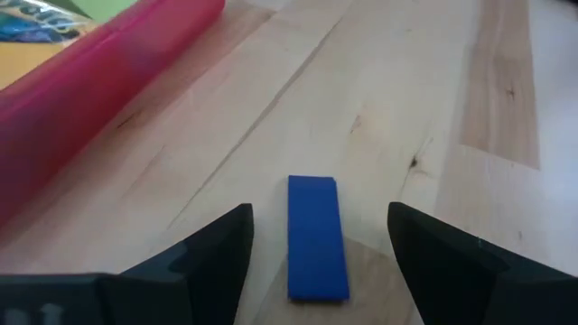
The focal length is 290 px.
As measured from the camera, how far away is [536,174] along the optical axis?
0.136m

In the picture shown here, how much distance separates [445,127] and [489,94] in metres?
0.048

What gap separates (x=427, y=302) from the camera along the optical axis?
81mm

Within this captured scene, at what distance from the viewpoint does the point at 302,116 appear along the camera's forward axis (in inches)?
5.85

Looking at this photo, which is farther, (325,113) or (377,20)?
(377,20)

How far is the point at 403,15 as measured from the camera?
226 mm

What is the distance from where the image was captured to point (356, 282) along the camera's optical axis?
10.0cm

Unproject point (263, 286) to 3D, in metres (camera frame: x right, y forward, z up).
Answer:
(-0.009, 0.097, -0.040)

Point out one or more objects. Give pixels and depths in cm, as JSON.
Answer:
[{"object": "small flat blue rectangular eraser", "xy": [317, 236], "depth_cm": 10.7}]

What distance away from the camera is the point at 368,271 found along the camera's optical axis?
10.3 centimetres

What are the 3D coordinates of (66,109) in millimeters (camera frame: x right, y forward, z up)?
(-82, 106, 20)

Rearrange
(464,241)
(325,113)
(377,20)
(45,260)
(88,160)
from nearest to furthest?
(464,241) < (45,260) < (88,160) < (325,113) < (377,20)

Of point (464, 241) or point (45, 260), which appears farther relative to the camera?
point (45, 260)

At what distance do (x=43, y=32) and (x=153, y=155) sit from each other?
2.38 inches

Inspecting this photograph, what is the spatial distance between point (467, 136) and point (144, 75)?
16.6cm

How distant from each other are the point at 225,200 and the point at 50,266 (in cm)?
6.1

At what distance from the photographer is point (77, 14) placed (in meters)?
0.121

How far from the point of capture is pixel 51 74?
0.097m
